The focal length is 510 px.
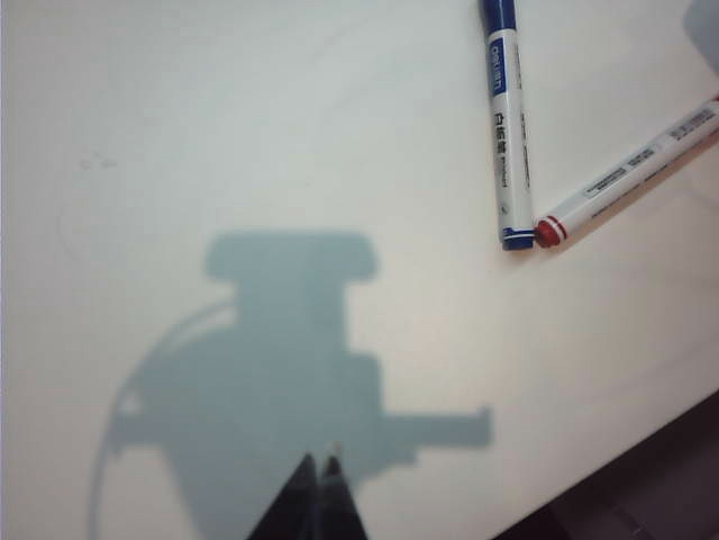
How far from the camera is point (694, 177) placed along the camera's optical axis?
10.59 inches

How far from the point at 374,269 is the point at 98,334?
0.153m

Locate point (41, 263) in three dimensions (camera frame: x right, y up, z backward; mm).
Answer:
(-179, 4, -280)

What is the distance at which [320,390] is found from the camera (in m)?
0.270

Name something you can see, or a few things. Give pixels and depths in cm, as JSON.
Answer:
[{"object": "blue marker", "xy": [506, 125], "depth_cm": 26.5}]

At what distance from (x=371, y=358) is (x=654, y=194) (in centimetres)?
17.2

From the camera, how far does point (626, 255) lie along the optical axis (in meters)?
0.268

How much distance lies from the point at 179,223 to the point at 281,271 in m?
0.062

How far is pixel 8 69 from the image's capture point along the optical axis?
28.8 cm

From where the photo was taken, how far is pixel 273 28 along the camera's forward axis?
283 millimetres

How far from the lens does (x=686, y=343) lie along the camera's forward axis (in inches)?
10.39

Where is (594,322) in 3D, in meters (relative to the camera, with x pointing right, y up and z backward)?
(0.117, -0.026, -0.266)

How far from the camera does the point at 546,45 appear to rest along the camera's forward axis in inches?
10.90

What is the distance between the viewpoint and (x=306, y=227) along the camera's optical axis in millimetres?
276

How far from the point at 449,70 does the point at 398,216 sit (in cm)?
8.5
